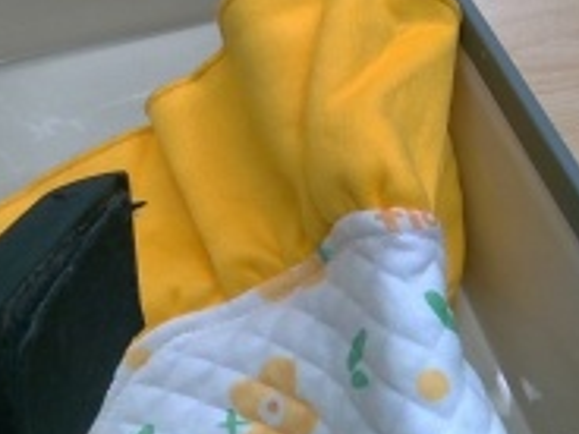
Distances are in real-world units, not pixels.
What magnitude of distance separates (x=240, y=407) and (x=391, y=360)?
58 mm

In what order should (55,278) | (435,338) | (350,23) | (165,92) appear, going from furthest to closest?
(165,92) → (350,23) → (435,338) → (55,278)

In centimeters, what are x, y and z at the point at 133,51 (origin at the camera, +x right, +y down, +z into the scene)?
(-7.0, -7.4, 30.5)

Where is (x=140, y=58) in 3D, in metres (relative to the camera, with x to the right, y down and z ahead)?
(-0.067, -0.071, 0.304)

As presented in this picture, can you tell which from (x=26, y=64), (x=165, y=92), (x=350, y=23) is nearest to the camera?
(x=350, y=23)

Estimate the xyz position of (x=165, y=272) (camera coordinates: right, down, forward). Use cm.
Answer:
(-3.8, 1.7, 21.2)

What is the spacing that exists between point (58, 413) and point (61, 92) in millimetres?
243

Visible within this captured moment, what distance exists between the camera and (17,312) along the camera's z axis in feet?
0.22

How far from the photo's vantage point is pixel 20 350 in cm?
6.7

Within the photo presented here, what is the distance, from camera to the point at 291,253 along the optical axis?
20.2cm

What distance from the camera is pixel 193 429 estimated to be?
0.650 feet

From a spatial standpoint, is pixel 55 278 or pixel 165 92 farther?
pixel 165 92

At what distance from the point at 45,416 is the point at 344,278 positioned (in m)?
0.11

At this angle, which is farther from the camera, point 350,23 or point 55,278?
point 350,23

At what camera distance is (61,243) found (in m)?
0.08

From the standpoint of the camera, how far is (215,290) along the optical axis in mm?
210

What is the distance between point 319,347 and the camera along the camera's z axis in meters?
0.19

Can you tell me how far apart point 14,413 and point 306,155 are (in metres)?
0.12

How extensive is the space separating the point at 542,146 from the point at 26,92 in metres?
0.22

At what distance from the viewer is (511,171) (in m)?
0.20

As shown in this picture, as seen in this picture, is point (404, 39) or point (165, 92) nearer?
point (404, 39)

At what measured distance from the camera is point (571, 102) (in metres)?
0.30

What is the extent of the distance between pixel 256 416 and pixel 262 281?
0.125 feet
